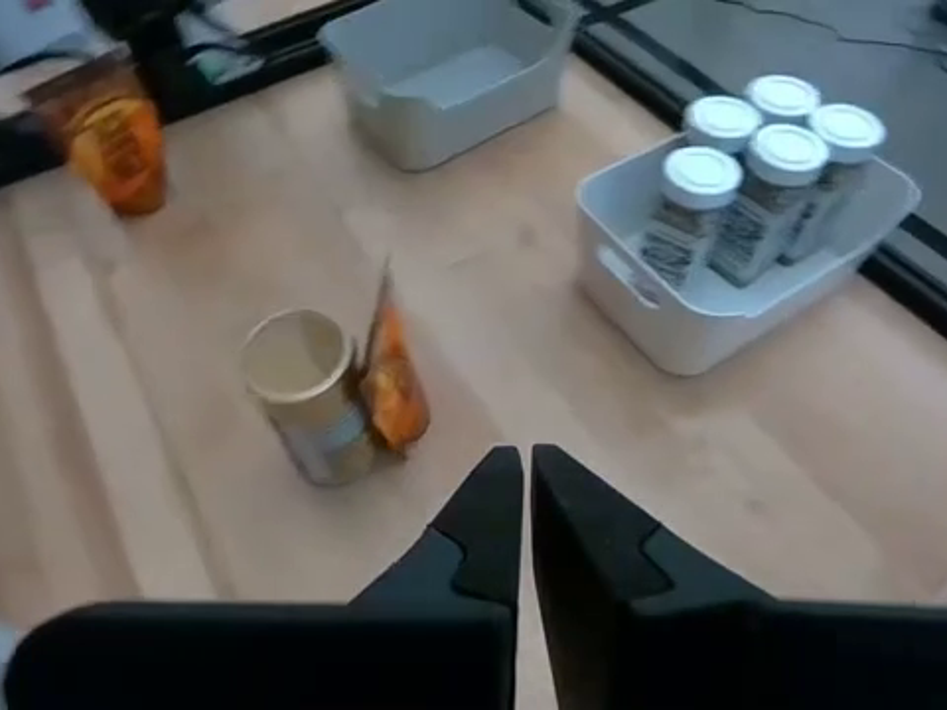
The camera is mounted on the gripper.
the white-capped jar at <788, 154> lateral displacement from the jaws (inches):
right by 7.5
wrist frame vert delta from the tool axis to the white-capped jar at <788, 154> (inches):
up by 1.4
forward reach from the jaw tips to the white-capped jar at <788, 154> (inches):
12.4
